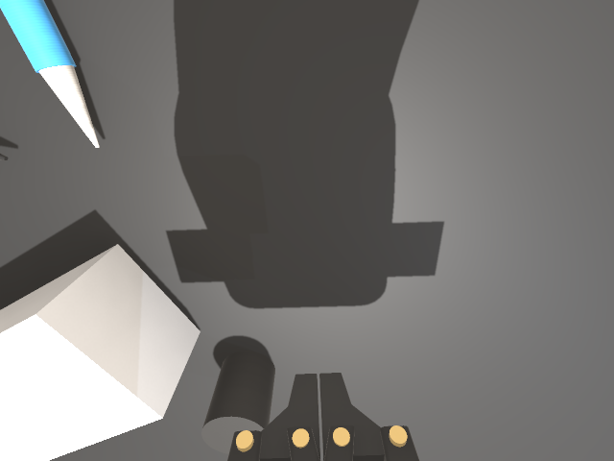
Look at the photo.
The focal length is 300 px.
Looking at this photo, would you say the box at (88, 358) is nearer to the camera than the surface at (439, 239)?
Yes.
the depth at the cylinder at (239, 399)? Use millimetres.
I'd say 127 millimetres.
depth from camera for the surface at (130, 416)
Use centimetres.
Depth: 10.5 centimetres.
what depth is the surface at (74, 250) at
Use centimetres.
12.5 centimetres from the camera.
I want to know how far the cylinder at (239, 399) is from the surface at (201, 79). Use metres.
Around 0.124 metres, point to point.
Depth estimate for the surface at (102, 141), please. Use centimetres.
That's 10.5 centimetres.
